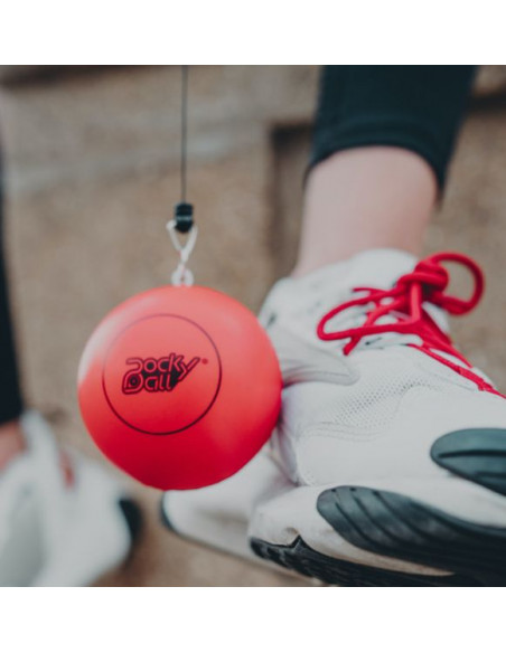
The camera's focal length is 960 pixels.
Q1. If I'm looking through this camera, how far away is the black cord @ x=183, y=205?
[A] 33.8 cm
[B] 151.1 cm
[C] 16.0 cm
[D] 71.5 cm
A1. [A] 33.8 cm

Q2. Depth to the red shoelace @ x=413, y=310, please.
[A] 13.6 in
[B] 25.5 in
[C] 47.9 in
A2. [A] 13.6 in

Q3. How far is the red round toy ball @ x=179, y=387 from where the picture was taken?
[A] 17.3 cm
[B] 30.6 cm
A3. [B] 30.6 cm

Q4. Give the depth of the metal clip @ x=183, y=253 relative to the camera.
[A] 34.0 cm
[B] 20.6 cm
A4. [A] 34.0 cm

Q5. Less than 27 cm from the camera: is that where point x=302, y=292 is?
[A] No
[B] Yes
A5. [A] No

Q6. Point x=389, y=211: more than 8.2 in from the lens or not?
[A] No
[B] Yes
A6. [B] Yes

